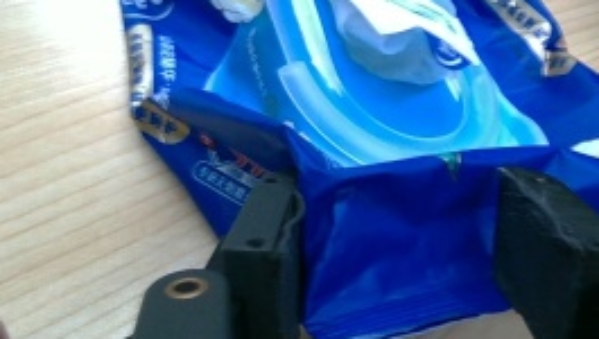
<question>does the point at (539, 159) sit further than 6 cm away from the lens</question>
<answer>yes</answer>
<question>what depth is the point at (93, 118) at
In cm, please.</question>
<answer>Roughly 16 cm.</answer>
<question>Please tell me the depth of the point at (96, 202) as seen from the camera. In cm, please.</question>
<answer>Close to 14 cm.</answer>
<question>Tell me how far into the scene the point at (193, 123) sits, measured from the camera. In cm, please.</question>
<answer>About 12 cm.</answer>
